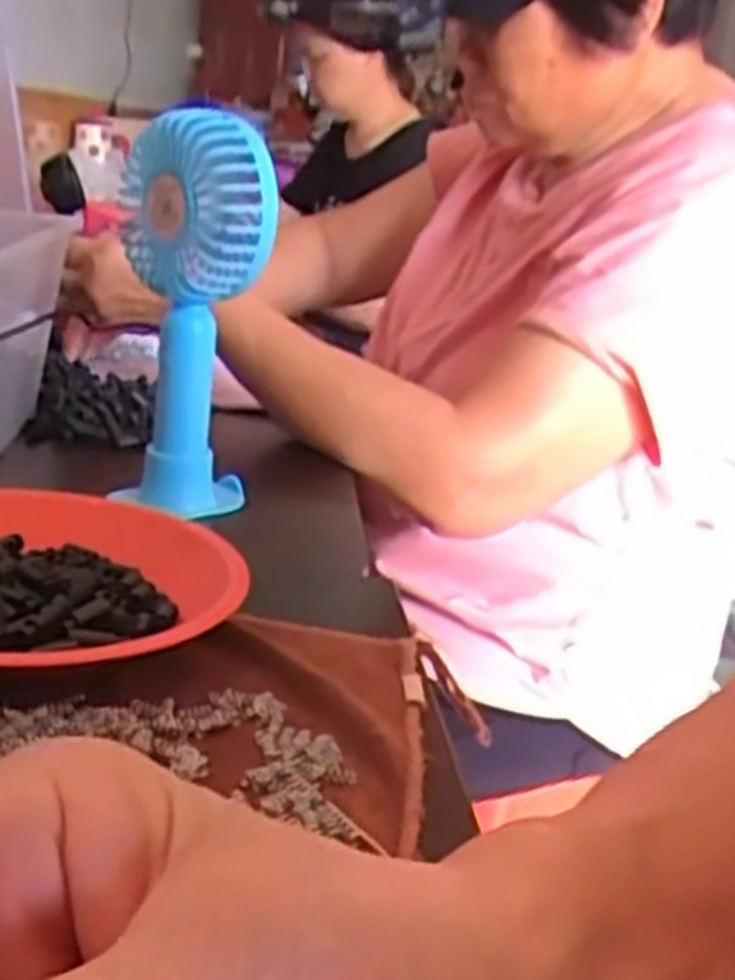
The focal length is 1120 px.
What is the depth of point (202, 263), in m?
0.577
